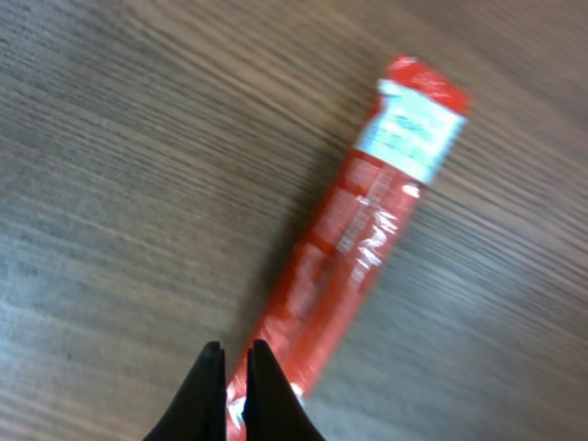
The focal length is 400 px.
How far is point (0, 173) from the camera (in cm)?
11.9
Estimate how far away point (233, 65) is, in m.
0.121
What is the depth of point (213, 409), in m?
0.063
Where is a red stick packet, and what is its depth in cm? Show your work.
Position in the image: (415, 120)
Opposite edges: (320, 207), (391, 247)
Size in the image = √((391 − 320)² + (247 − 207)²) = 81 px
True size ≈ 2.7 cm
Depth = focal length × true size / size in the image = 400 × 2.7 / 81 = 13.3 cm
